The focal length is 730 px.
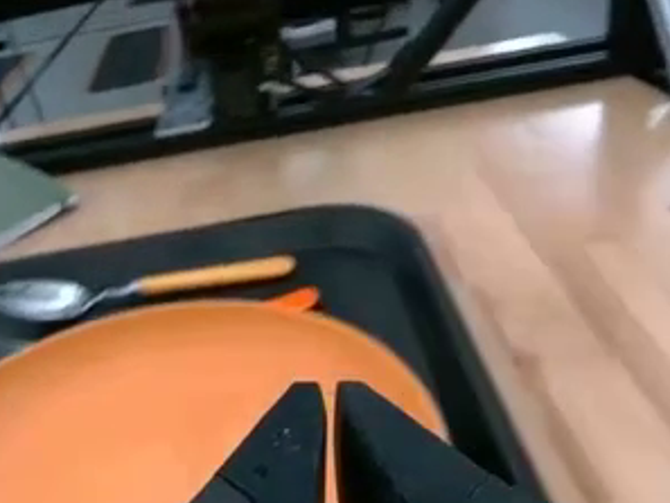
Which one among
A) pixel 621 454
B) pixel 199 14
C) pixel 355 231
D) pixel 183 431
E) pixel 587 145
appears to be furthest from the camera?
pixel 199 14

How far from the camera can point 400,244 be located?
0.45 meters

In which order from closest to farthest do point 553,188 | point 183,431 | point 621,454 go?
point 621,454
point 183,431
point 553,188

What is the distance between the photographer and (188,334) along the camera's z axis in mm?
377

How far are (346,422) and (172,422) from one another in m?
0.27

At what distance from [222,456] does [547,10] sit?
3.24 metres

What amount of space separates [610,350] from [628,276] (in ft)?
0.22

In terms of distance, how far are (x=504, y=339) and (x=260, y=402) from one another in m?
0.13

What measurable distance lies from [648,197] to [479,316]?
16.9 cm

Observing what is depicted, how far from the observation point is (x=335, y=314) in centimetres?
41.5

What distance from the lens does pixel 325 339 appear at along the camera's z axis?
1.138ft

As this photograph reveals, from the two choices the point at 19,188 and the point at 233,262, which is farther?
the point at 19,188

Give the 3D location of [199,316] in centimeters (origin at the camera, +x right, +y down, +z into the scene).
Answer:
(-7.2, 3.5, 37.8)

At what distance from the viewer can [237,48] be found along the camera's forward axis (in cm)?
67.1

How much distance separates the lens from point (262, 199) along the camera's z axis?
56.9 centimetres

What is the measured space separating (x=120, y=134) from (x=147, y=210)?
6.83 inches

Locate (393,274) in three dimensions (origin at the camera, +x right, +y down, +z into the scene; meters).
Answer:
(0.034, 0.014, 0.442)

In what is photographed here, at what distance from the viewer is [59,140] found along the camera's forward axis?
0.72 metres

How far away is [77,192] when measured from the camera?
631 mm

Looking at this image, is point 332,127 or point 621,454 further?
point 332,127

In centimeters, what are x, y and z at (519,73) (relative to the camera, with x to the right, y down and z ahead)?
(16.5, -16.0, 69.4)

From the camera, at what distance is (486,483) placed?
0.241ft
